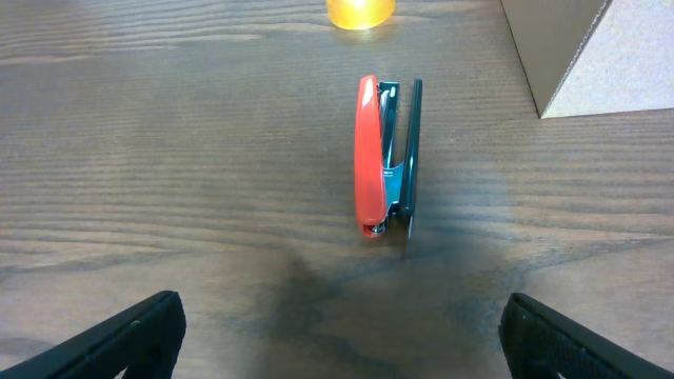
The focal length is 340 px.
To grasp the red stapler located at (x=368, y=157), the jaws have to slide right.
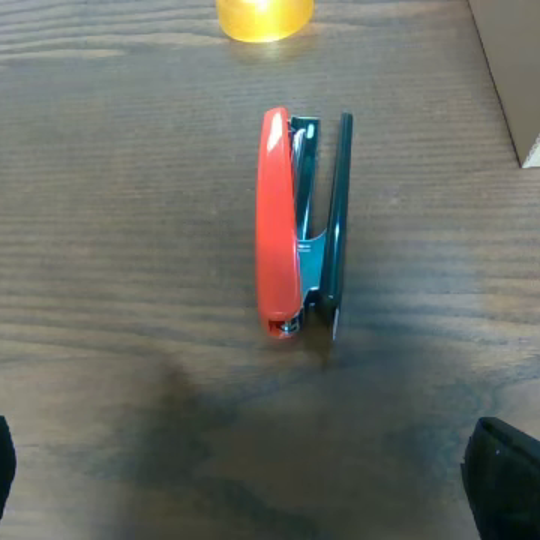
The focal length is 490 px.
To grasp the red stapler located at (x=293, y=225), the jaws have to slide right.
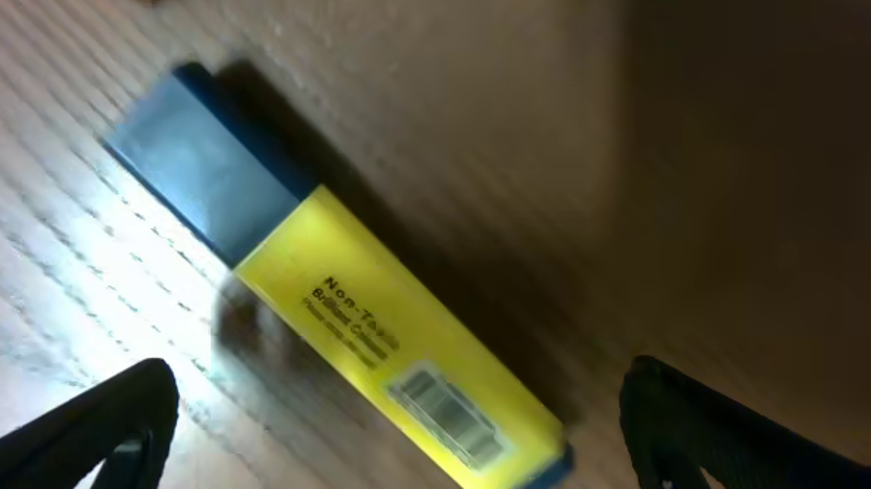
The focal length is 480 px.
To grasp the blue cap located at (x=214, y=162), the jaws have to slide left.
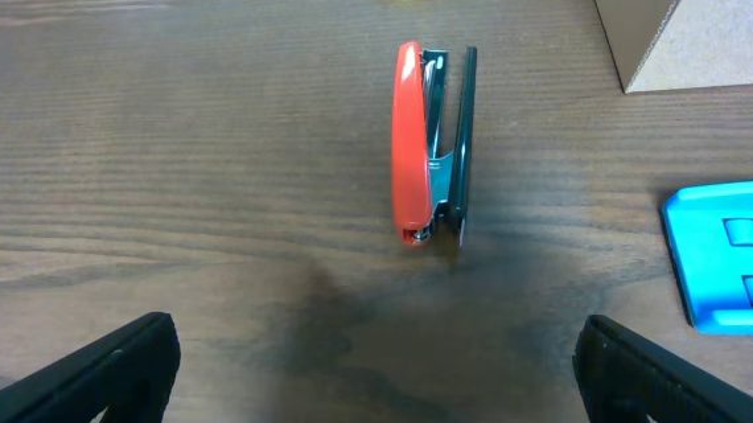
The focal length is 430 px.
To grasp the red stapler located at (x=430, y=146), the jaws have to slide right.
